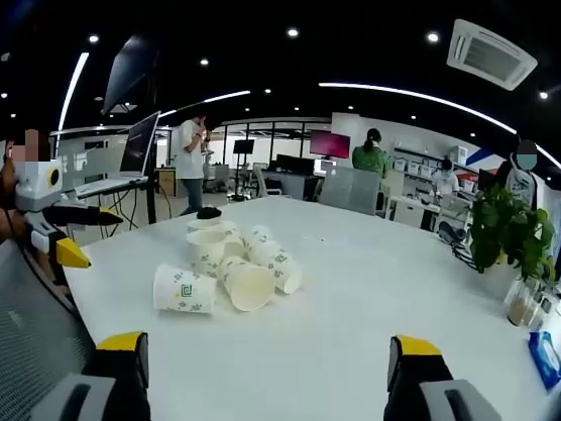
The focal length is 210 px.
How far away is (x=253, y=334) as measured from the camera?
24.6cm

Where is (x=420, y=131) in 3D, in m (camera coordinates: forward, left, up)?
(4.235, -3.495, 2.074)

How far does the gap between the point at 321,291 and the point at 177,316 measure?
0.254 meters

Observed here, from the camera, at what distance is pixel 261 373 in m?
0.185

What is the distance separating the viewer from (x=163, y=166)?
5.131 meters

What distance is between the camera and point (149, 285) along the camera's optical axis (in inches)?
12.34

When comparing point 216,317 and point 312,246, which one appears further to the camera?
point 312,246

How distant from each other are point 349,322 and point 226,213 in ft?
2.176

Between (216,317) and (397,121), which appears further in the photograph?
(397,121)

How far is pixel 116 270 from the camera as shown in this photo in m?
0.335

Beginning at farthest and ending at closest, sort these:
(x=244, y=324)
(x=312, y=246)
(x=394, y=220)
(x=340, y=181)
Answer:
(x=394, y=220)
(x=340, y=181)
(x=312, y=246)
(x=244, y=324)

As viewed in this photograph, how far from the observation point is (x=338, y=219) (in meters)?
0.947

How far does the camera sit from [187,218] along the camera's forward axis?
0.729m

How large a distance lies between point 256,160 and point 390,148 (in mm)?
3531

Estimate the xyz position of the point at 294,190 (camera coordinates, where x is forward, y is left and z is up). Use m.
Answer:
(4.591, -0.295, 0.438)

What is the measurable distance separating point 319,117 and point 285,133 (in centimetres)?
105.4

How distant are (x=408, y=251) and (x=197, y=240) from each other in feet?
2.126

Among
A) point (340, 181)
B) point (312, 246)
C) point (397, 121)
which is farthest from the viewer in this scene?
point (397, 121)

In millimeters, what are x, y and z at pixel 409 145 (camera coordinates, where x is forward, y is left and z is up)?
(4382, -3158, 1671)

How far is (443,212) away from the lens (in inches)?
87.85

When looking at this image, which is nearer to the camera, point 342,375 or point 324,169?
point 342,375

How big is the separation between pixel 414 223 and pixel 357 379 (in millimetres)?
2850

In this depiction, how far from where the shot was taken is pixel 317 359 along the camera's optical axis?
0.691ft
